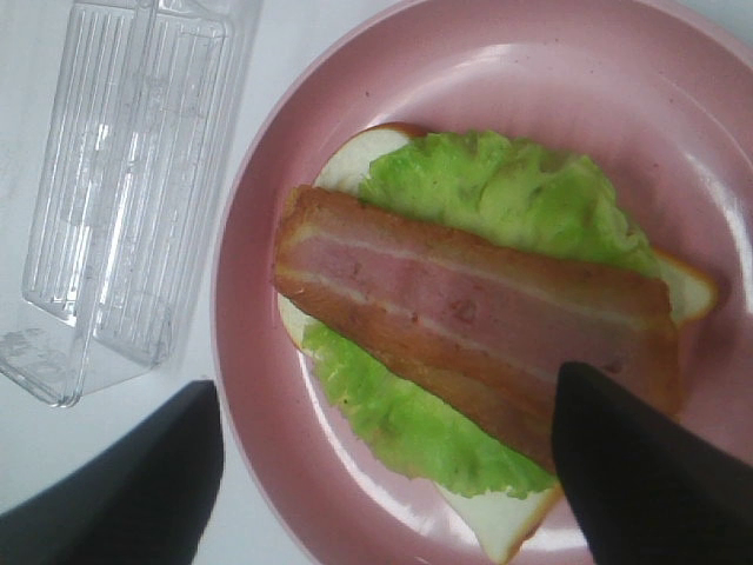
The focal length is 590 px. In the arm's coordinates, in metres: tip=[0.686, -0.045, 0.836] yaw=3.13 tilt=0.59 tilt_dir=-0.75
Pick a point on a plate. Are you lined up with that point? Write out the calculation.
Plate: at (637, 85)
Spot straight below the gripper: (465, 369)
Gap right in the picture ~ 0.046 m
Gap up in the picture ~ 0.084 m
Picture right, in the arm's axes = (cos(yaw), sin(yaw)) = (cos(3.13), sin(3.13)) = (-1.000, 0.012)
Picture up, in the arm's axes = (-sin(yaw), cos(yaw)) = (-0.012, -1.000)
Move = gap right * picture right + gap up * picture up = 0.046 * (-1.000, 0.012) + 0.084 * (-0.012, -1.000) = (-0.047, -0.083) m
Goal = tip + move = (0.686, -0.045) + (-0.047, -0.083) = (0.639, -0.128) m
Distance to move = sqrt((-0.047)**2 + (-0.083)**2) = 0.095 m
Lined up (within 0.02 m)? 0.095 >= 0.02, so no
